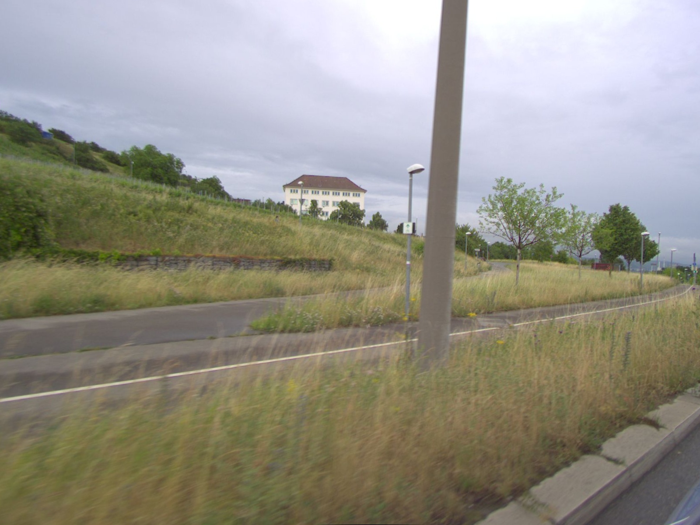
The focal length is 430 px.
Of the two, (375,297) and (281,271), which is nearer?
(375,297)

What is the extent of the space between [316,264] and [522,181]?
35.6 feet

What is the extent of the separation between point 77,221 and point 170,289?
901 centimetres

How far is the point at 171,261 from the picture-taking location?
18260 millimetres

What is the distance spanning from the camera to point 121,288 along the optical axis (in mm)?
13197

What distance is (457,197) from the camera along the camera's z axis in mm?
5234

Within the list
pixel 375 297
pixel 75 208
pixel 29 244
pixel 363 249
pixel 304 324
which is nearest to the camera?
pixel 304 324

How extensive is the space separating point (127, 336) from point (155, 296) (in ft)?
15.0

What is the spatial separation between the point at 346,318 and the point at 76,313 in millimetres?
6303

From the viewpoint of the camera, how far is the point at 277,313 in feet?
31.4

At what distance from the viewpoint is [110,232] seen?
62.9ft

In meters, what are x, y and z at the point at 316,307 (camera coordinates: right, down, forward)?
(-0.79, 1.02, 10.34)

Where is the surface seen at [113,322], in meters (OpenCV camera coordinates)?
(-5.10, 1.24, 9.65)

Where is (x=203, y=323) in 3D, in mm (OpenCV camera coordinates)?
(-3277, 1321, 9925)

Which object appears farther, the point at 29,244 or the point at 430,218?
the point at 29,244

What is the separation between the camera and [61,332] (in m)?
8.50

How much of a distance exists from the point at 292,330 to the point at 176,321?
2.77 metres

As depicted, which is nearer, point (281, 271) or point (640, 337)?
point (640, 337)

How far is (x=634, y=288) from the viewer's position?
85.4ft

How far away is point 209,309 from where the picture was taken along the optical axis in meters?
12.0

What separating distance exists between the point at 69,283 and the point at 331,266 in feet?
40.9

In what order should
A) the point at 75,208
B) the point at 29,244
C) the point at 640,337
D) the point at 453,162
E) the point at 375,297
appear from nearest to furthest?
the point at 453,162
the point at 640,337
the point at 375,297
the point at 29,244
the point at 75,208

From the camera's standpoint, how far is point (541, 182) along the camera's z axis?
66.6 ft
